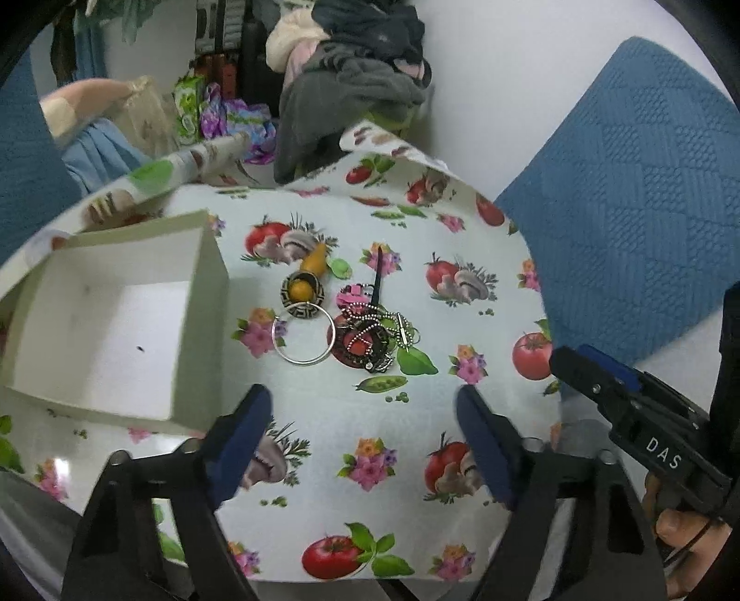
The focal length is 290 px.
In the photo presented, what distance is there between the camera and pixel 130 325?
251 millimetres

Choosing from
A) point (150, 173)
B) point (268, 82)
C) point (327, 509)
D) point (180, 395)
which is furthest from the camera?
point (268, 82)

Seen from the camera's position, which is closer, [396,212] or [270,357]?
[270,357]

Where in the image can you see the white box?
(110, 323)

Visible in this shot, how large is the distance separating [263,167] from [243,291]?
974 millimetres

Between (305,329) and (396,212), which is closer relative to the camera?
(305,329)

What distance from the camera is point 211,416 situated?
0.21 meters

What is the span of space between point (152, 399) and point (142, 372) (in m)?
0.03

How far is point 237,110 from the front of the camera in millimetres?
1024

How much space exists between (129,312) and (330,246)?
0.894 ft

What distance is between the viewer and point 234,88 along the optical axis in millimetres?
1059

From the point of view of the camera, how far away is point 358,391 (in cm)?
28.0

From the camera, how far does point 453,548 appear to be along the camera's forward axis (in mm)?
225

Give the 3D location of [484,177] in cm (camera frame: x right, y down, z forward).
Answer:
(29.1, -32.0, 58.9)

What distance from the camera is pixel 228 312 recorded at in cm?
28.6

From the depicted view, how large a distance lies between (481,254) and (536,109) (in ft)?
1.14

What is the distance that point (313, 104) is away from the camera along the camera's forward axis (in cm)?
57.9

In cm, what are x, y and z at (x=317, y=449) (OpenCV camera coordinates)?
(-4.3, 13.0, 24.3)
